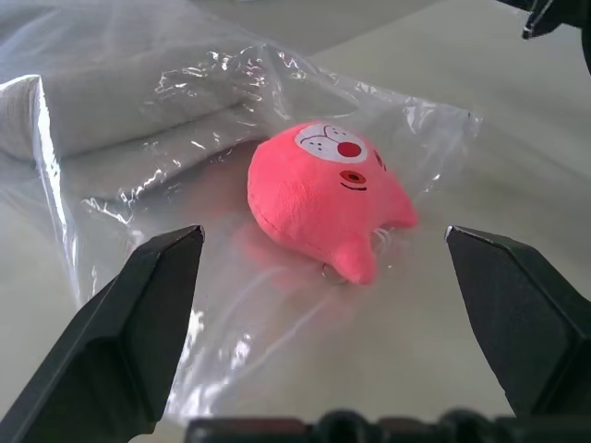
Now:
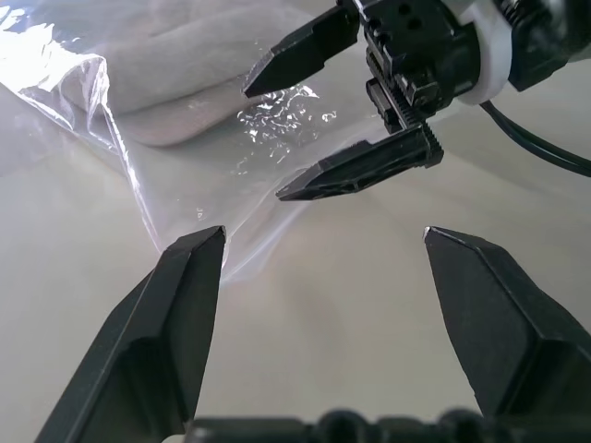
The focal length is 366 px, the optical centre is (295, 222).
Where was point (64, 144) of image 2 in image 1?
out of view
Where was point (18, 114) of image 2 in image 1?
out of view
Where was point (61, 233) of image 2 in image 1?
out of view
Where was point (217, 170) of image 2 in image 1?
hidden
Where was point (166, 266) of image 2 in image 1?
on the gripper
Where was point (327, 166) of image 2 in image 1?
moved
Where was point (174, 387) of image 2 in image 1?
on the gripper
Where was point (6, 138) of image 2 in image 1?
out of view
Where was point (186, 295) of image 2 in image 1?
on the gripper
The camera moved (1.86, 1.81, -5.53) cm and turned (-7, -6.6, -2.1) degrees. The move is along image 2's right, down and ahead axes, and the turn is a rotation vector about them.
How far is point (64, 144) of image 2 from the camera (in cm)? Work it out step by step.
Match in image 1: out of view, so can't triangulate
Depth by eye ~ 24.6 cm
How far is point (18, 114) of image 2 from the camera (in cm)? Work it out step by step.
Match in image 1: out of view, so can't triangulate
Depth by eye ~ 25.6 cm
